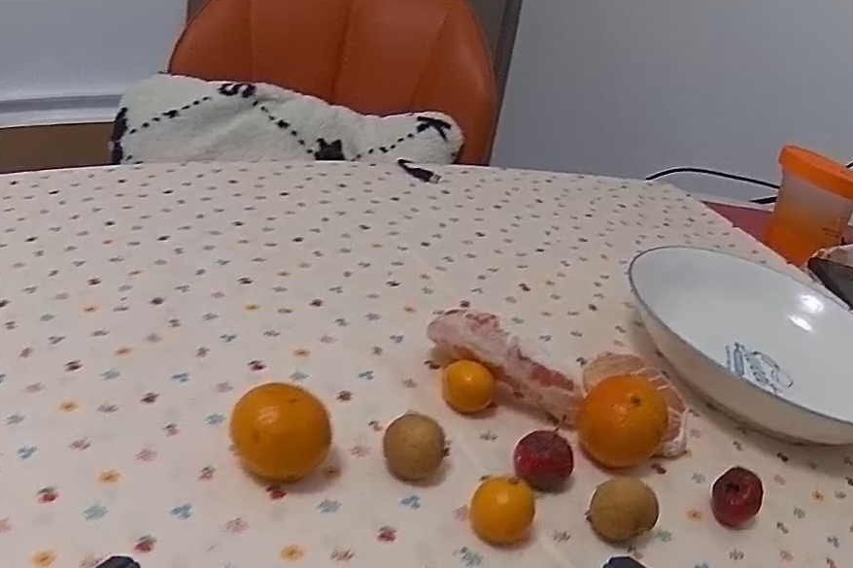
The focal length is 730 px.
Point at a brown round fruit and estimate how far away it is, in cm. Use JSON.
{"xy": [622, 509], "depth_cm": 26.9}
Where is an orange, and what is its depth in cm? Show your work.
Pixel: (282, 434)
Edge pixels: (231, 437), (331, 426)
Size in pixels = sqrt((331 - 231)^2 + (437 - 426)^2) = 101 px
Real size ≈ 3.8 cm
Depth = focal length * real size / size in pixels = 730 * 3.8 / 101 = 27.5 cm
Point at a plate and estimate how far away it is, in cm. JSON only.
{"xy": [762, 343], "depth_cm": 44.0}
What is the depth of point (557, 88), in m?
1.67
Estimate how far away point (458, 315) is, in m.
0.34
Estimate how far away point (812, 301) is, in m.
0.45
